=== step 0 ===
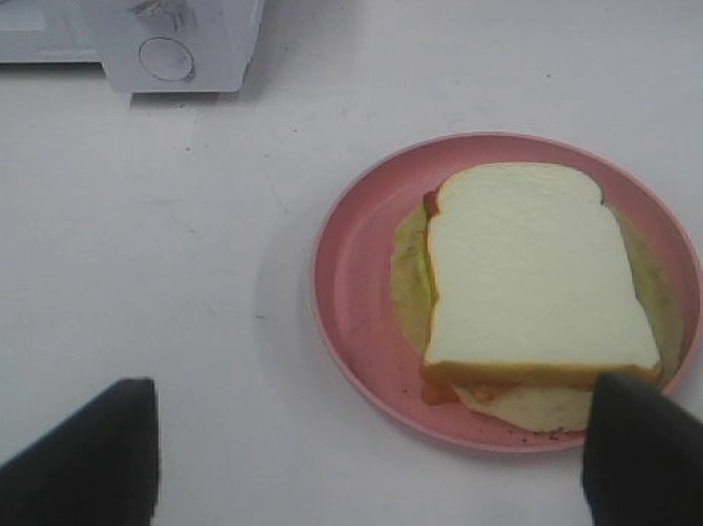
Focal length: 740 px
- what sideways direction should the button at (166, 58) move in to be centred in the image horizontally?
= right
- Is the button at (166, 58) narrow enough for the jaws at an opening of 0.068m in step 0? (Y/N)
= Y
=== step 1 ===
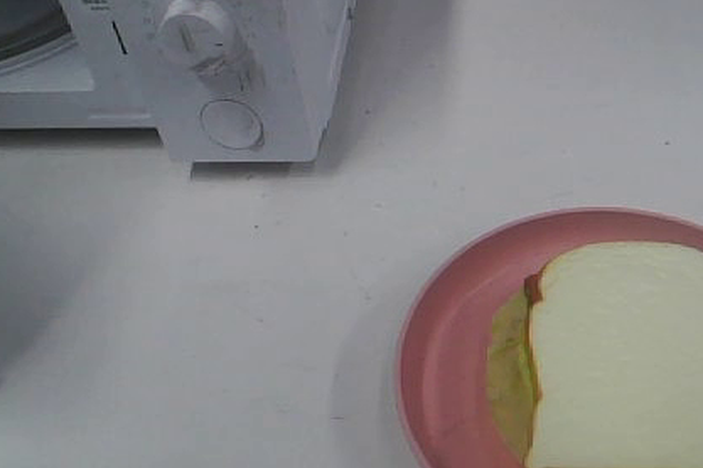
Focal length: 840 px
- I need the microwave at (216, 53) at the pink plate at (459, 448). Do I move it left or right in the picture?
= right
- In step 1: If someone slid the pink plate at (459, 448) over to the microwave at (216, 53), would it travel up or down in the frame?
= up
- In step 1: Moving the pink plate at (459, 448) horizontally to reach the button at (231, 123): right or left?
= left
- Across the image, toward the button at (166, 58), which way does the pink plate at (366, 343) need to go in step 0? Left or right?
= left
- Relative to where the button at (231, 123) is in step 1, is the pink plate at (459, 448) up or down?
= down
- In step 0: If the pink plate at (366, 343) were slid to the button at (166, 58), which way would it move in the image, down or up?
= up
